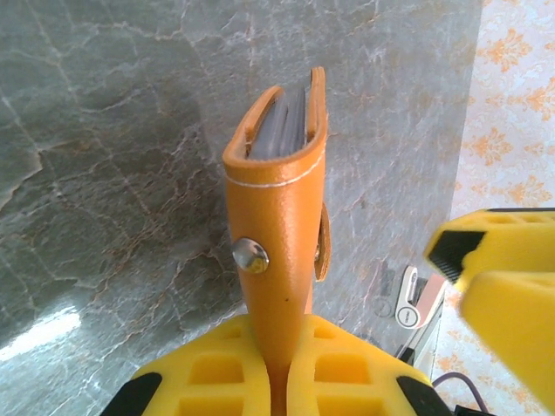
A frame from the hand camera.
(1) Estimate depth: the card holder near x=277, y=226. (in inches)
Solution: 2.1
(2) Depth of the point at x=334, y=90 from the viewer in inches?
Solution: 7.6
(3) Say the depth of the point at x=553, y=205. (in inches)
Solution: 19.8
(4) please estimate depth for the point at x=313, y=104
(in inches)
Solution: 2.8
(5) How far is the point at x=161, y=121 from where the picture was taken in inches?
Solution: 4.3
